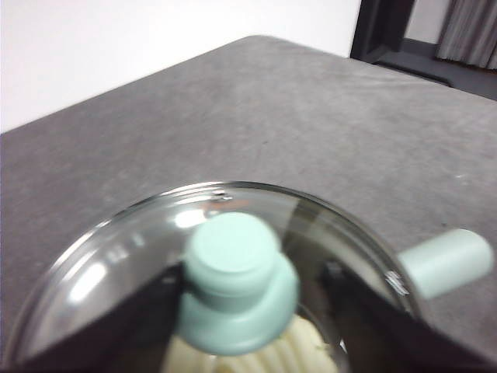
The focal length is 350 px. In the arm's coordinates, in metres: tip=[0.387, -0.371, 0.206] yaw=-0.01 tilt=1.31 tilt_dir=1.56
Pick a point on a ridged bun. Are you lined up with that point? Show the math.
Ridged bun: at (256, 360)
Going straight down, the gripper lands at: (257, 271)
Gap right in the picture ≈ -0.001 m
Gap up in the picture ≈ -0.006 m
Picture right, in the arm's axes = (cos(yaw), sin(yaw)) = (cos(-0.01), sin(-0.01)) = (1.000, -0.010)
Picture up, in the arm's axes = (-sin(yaw), cos(yaw)) = (0.010, 1.000)
Move = gap right * picture right + gap up * picture up = -0.001 * (1.000, -0.010) + (-0.006) * (0.010, 1.000) = (-0.001, -0.006) m
New position = tip + move = (0.387, -0.371) + (-0.001, -0.006) = (0.386, -0.377) m
Distance to move = sqrt((-0.001)^2 + (-0.006)^2) = 0.006 m
Lined up (within 0.02 m)? 0.006 < 0.02, so yes
